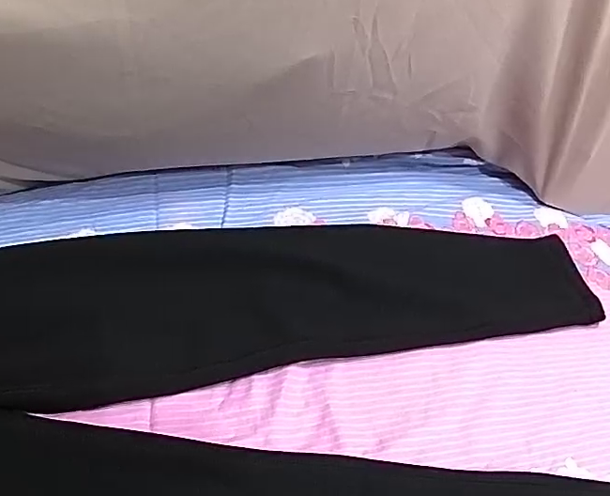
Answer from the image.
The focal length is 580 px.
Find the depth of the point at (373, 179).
approximately 61.3 cm
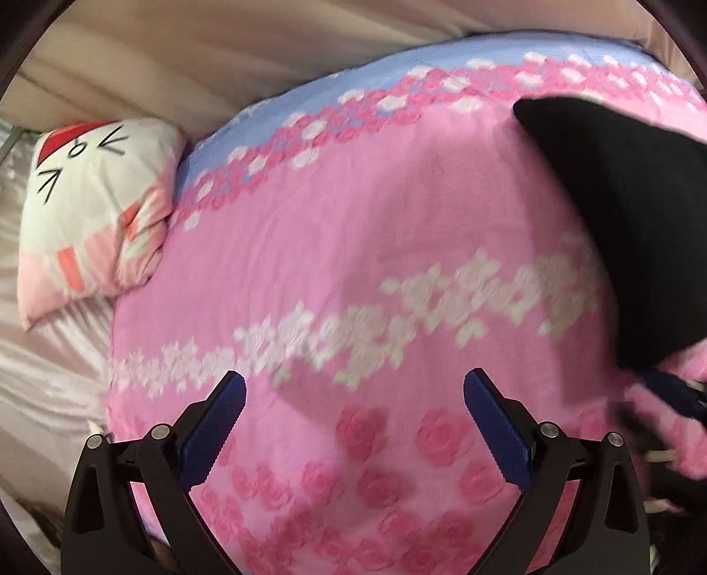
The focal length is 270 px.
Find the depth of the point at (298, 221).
approximately 25.5 cm
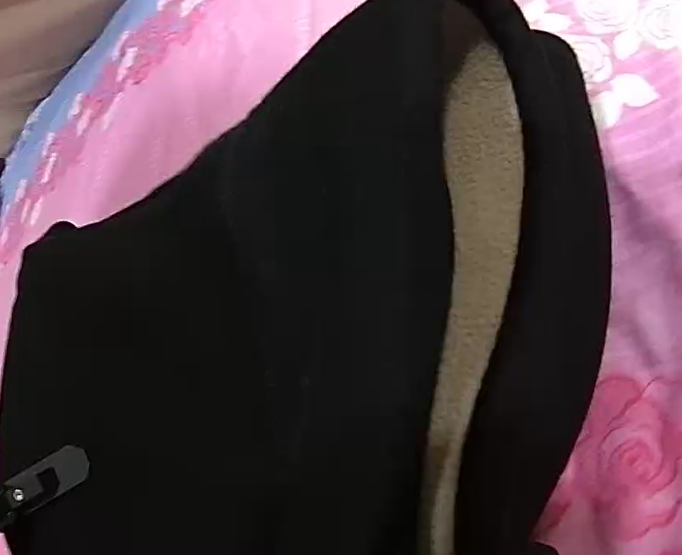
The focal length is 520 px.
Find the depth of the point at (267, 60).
approximately 23.8 cm
